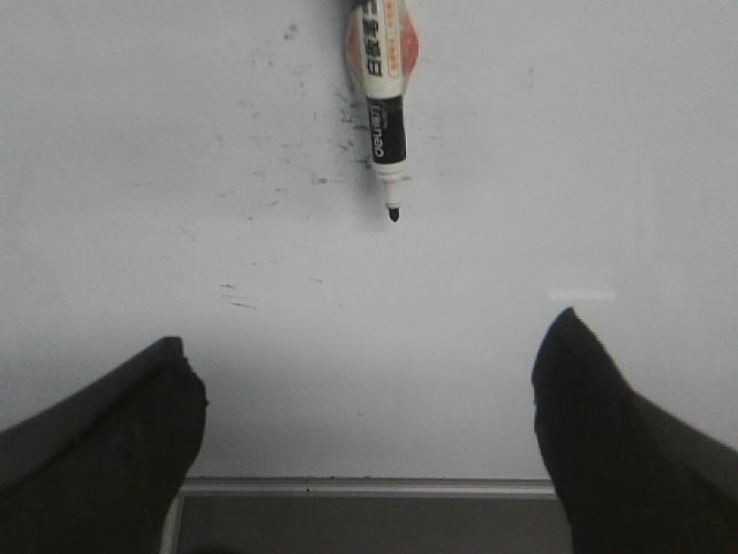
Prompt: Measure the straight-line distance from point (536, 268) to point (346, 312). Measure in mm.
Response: 102 mm

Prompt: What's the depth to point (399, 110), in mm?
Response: 225 mm

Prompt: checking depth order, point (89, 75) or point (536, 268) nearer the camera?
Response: Point (89, 75)

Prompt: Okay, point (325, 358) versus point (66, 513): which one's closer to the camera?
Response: Point (66, 513)

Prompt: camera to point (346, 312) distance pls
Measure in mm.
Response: 305 mm

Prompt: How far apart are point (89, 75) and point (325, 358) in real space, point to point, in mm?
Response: 183 mm

